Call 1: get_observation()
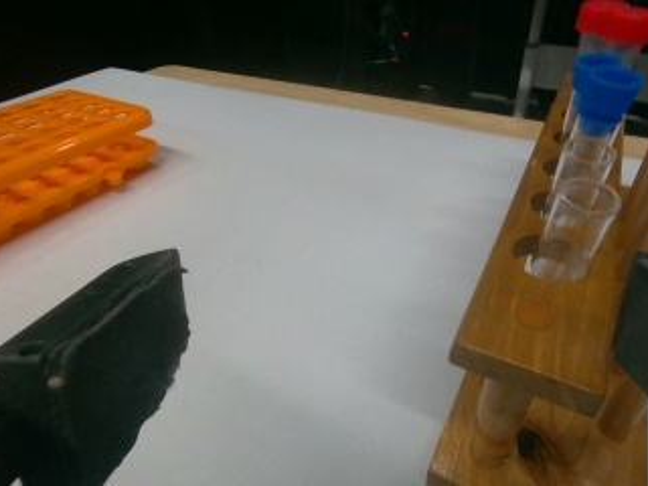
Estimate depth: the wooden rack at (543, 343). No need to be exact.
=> 11 centimeters
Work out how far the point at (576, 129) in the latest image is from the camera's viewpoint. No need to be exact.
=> 15 centimeters
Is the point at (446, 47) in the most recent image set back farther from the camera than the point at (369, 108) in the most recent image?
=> yes
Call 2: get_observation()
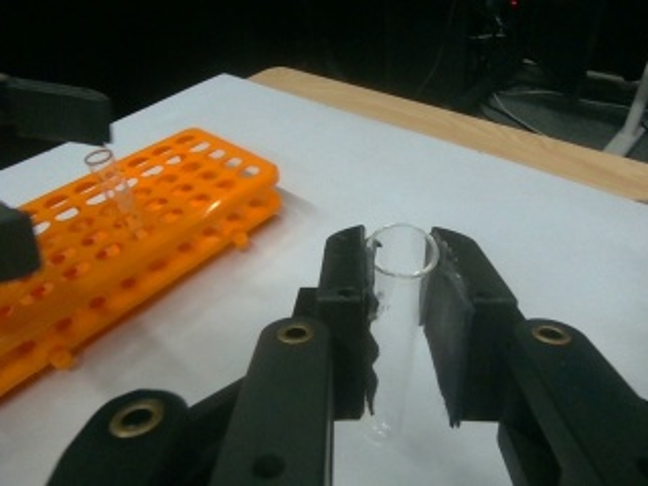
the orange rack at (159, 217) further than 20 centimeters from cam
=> yes
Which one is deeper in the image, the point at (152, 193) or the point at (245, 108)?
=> the point at (245, 108)
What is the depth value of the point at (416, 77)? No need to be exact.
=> 154 centimeters
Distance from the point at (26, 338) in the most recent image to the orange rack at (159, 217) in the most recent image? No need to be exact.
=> 10 centimeters
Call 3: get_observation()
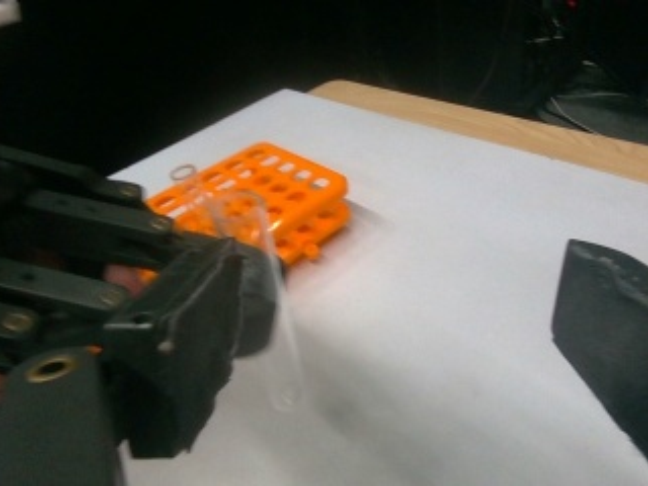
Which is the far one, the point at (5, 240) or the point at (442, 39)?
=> the point at (442, 39)
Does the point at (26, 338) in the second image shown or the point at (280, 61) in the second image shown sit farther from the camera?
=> the point at (280, 61) in the second image shown
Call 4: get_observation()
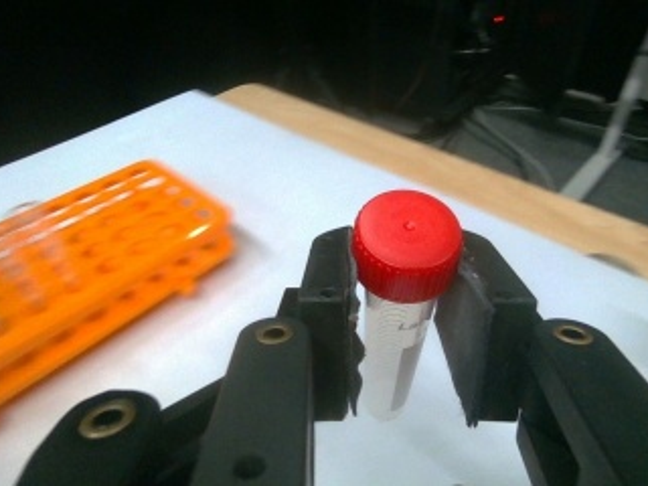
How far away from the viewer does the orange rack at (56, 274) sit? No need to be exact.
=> 28 centimeters
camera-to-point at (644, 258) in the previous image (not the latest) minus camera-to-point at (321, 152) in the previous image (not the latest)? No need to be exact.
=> -20 centimeters
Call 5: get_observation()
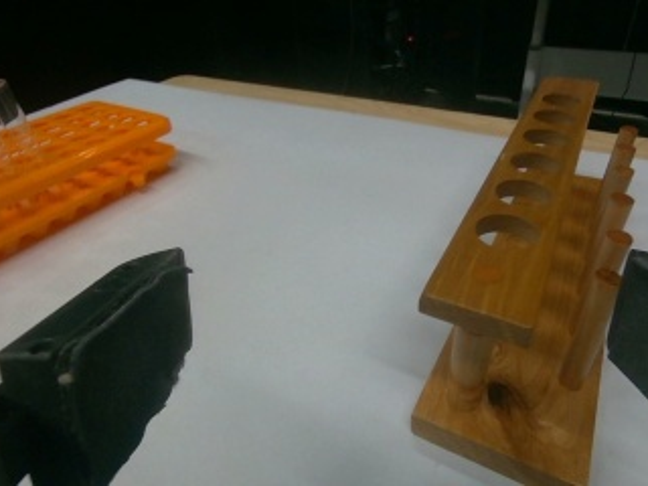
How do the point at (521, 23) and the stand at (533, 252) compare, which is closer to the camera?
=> the stand at (533, 252)
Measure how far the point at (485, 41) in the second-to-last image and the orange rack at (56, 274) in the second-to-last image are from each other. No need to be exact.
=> 186 centimeters
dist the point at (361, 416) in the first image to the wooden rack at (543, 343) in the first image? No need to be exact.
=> 10 centimeters
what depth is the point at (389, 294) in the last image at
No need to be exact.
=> 26 centimeters
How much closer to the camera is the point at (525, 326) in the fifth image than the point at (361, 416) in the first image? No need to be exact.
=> 6 centimeters
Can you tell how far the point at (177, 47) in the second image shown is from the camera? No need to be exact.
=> 120 centimeters
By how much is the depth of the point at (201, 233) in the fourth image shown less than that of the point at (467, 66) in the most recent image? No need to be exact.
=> 134 centimeters
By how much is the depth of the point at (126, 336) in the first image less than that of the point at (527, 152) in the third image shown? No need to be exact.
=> 34 centimeters
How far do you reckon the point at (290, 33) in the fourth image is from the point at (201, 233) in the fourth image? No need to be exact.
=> 143 centimeters
